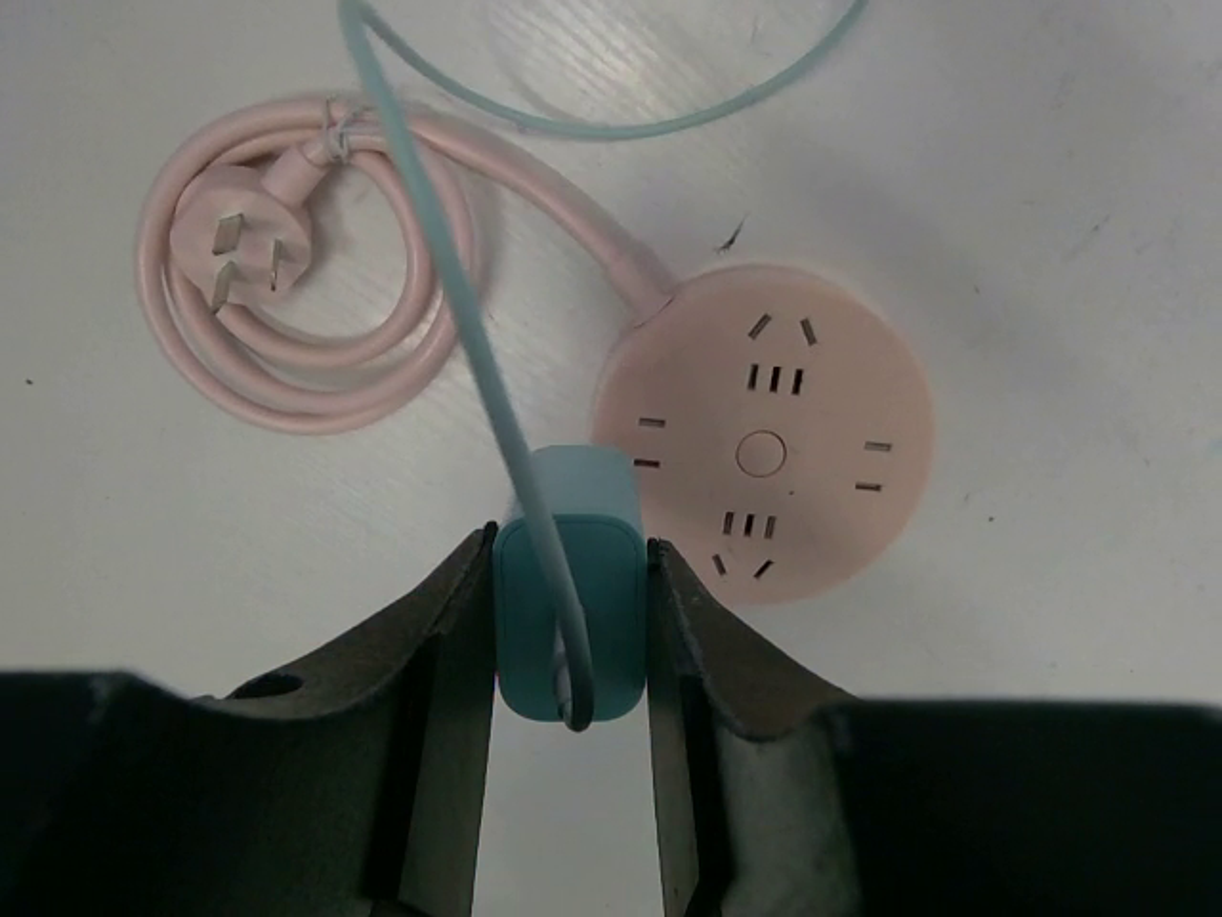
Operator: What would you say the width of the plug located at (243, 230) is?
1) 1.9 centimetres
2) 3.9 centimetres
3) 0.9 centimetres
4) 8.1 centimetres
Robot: 2
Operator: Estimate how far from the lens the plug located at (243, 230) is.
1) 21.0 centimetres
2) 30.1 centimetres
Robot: 1
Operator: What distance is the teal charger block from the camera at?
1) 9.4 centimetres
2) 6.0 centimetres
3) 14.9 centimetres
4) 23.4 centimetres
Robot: 3
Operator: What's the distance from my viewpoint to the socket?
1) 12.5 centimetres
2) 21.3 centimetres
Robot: 2
